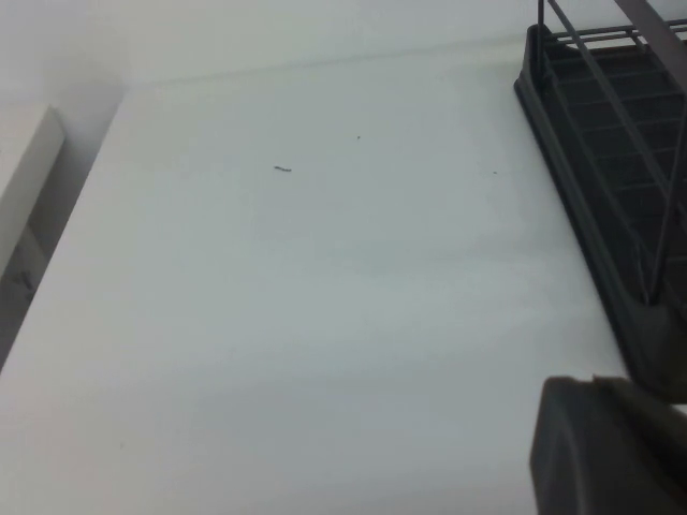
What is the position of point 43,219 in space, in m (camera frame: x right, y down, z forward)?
(-0.265, -0.047, 0.588)

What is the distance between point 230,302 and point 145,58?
0.959 ft

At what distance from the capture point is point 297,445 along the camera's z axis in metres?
0.285

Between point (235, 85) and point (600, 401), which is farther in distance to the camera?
point (235, 85)

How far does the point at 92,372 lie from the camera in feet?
1.080

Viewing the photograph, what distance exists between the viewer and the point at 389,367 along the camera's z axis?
31.0 centimetres

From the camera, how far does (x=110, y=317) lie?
1.175 ft

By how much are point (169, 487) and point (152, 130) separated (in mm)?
317

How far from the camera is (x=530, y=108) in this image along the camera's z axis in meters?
0.461

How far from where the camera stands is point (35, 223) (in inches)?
22.77

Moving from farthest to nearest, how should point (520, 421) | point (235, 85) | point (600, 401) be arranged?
point (235, 85), point (520, 421), point (600, 401)

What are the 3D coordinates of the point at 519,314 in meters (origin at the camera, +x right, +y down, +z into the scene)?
(0.090, 0.022, 0.327)

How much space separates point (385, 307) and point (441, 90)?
9.38 inches

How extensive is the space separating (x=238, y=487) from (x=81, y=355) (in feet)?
0.400

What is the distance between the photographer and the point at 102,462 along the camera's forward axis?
28.9 cm

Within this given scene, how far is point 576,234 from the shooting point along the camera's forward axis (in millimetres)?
364

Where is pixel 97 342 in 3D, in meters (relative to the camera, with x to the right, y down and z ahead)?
(-0.127, 0.037, 0.344)

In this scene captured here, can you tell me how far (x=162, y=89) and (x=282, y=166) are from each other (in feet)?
0.576

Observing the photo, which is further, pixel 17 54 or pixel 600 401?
pixel 17 54

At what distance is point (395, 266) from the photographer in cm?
36.3

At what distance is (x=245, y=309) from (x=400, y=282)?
0.085m

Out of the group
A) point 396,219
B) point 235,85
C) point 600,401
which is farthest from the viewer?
point 235,85

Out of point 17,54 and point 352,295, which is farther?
point 17,54
